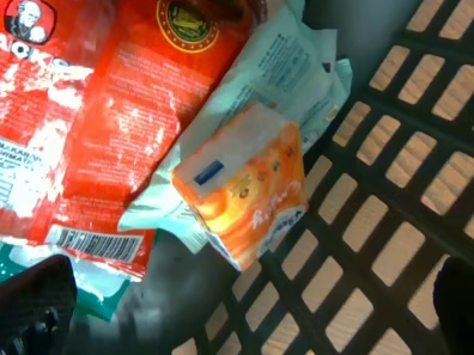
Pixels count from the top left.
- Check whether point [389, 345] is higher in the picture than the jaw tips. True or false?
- False.
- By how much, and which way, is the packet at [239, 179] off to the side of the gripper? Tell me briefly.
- Close to 0.4 cm left.
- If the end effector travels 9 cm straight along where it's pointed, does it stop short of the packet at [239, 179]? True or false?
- false
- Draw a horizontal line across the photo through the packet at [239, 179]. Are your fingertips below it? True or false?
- True.
